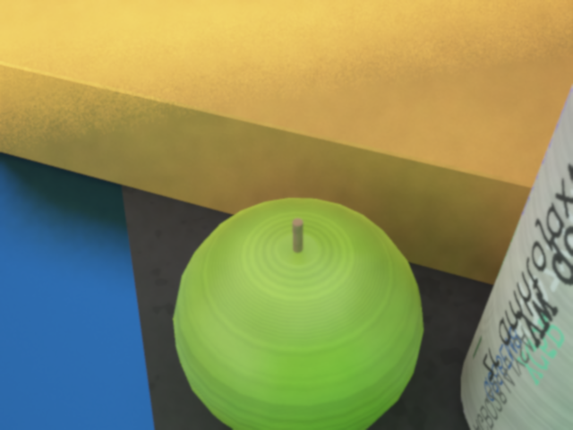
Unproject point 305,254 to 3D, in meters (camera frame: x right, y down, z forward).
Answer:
(0.005, 0.010, 0.159)

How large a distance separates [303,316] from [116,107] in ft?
0.390

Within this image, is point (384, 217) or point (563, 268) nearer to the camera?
point (563, 268)

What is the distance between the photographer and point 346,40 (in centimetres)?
24.1

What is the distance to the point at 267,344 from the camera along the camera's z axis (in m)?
0.151

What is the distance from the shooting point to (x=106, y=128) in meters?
0.241

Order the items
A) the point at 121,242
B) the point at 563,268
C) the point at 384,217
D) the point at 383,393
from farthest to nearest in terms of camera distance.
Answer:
the point at 121,242, the point at 384,217, the point at 383,393, the point at 563,268

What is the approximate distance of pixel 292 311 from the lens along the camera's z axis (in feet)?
0.498

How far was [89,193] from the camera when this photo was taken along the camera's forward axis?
10.33 inches

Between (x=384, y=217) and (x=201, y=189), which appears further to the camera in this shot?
(x=201, y=189)

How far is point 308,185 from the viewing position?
225 millimetres

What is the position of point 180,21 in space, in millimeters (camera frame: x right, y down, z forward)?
(-41, -74, 251)

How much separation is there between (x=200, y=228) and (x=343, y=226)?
94 mm

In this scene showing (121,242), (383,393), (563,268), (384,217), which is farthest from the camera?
(121,242)

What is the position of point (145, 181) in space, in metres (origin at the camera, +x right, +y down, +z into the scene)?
(-0.056, -0.013, 0.256)

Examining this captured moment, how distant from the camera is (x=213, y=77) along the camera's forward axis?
0.746 feet

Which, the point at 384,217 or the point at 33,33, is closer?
the point at 384,217

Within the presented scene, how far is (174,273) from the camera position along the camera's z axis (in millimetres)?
235

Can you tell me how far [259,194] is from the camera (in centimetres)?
23.8

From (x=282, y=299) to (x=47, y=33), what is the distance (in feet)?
0.517

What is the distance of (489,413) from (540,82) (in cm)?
11.4

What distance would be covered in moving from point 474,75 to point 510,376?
11.2cm

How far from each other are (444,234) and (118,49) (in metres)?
0.135
